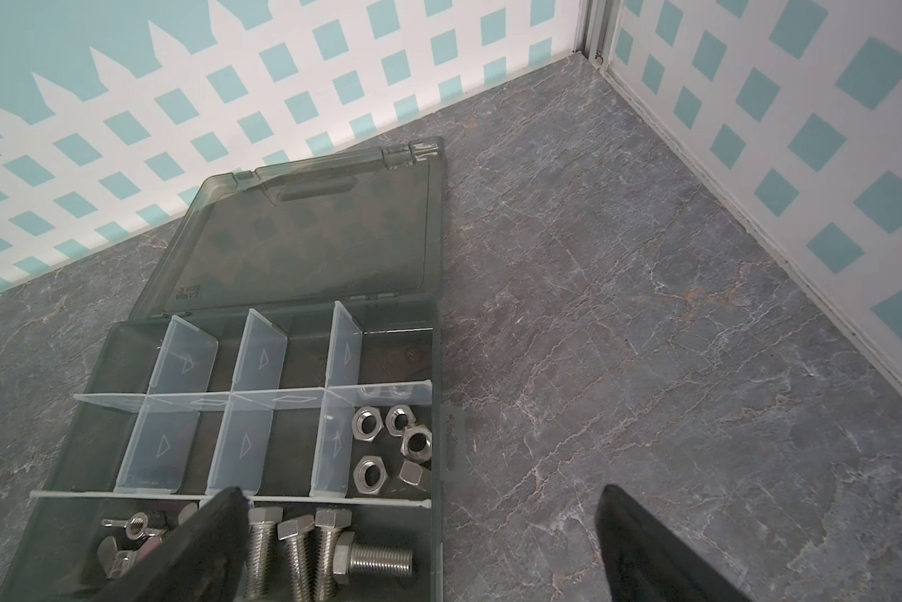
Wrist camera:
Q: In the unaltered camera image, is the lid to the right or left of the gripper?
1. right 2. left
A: 2
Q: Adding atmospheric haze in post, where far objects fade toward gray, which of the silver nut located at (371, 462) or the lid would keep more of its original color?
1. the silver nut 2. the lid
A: 1
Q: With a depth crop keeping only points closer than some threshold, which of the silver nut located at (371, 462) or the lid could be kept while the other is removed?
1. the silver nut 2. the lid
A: 1
